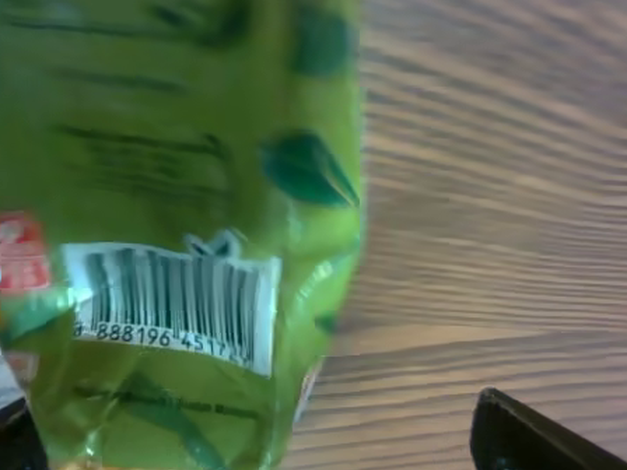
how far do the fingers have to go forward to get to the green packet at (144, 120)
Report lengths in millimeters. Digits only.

16

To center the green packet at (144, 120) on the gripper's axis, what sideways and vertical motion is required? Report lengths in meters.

left by 0.023 and up by 0.057

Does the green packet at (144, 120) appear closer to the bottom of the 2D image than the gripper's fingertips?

no

